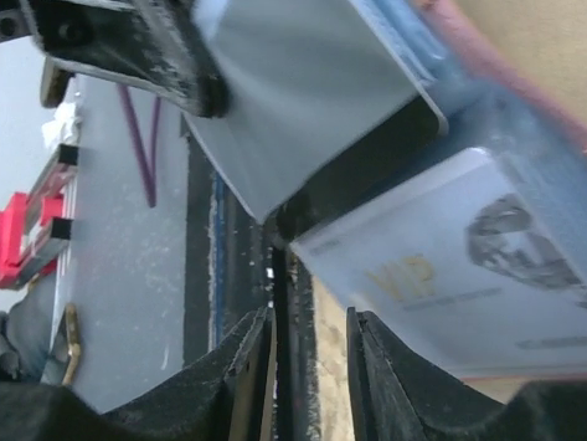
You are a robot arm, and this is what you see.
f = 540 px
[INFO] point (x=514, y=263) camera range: 4.5 inches.
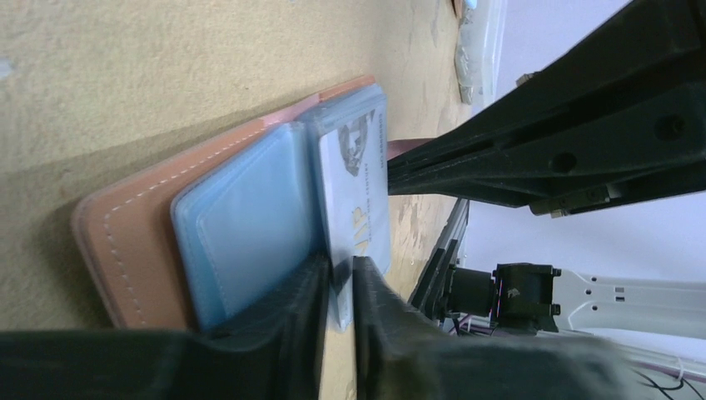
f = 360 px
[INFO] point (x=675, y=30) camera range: 4.2 inches.
